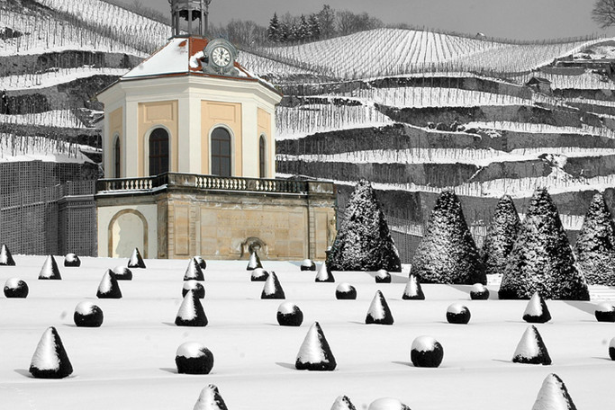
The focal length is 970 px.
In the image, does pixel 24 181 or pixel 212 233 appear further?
pixel 24 181

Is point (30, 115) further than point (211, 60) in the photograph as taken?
Yes

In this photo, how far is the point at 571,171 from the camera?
6219cm

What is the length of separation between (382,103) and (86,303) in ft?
171

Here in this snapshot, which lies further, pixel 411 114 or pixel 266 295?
pixel 411 114

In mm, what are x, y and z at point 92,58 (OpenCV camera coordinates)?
(-13845, -9413, 63440)

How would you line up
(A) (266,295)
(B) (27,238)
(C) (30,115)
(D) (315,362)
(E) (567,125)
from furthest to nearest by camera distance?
1. (E) (567,125)
2. (C) (30,115)
3. (B) (27,238)
4. (A) (266,295)
5. (D) (315,362)

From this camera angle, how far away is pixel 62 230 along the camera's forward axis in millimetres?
42179

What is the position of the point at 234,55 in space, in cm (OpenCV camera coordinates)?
(-313, -644, 4209)

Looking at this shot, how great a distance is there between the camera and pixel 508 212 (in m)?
27.3

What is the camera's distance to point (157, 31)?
263 feet

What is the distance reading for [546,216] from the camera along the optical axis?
21.9 metres

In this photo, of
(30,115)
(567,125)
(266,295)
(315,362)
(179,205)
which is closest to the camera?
(315,362)

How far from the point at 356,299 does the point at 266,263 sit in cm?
1037

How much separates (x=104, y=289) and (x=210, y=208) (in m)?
18.2

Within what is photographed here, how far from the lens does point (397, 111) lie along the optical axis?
6496 cm

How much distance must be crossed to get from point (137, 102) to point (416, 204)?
18.8 meters

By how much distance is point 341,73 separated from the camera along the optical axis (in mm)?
79459

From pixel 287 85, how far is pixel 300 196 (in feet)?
102

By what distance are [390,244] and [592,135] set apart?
1653 inches

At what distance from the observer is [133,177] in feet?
131

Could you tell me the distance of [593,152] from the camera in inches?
2495

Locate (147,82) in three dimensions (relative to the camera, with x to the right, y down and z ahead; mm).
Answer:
(-6713, -5149, 41176)
